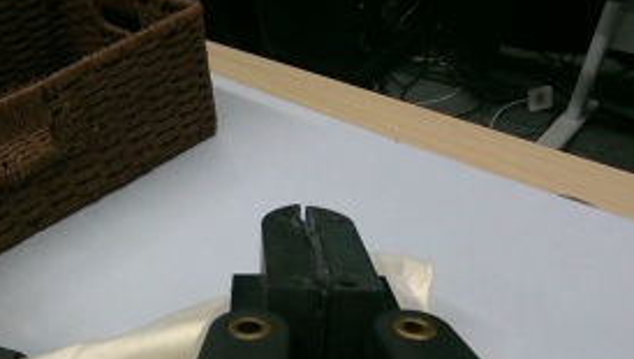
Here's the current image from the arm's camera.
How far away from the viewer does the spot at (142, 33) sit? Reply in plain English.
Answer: Somewhere near 0.373 m.
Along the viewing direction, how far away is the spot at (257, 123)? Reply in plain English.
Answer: About 0.491 m from the camera.
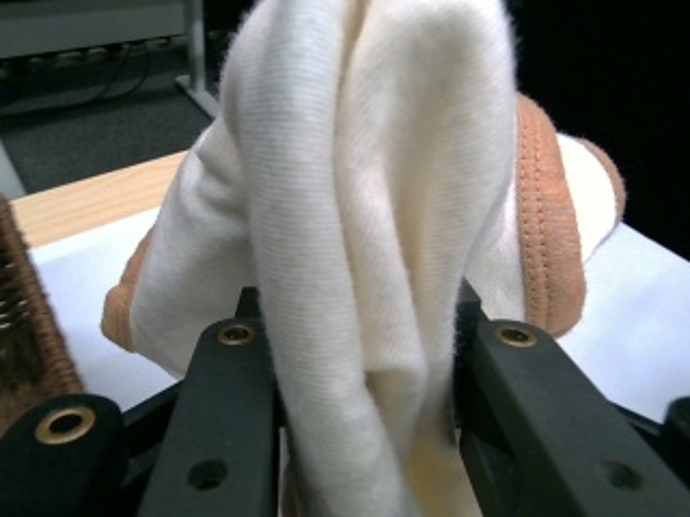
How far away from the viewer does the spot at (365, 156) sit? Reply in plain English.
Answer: Somewhere near 0.068 m.
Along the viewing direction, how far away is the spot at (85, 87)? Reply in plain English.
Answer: About 1.715 m from the camera.
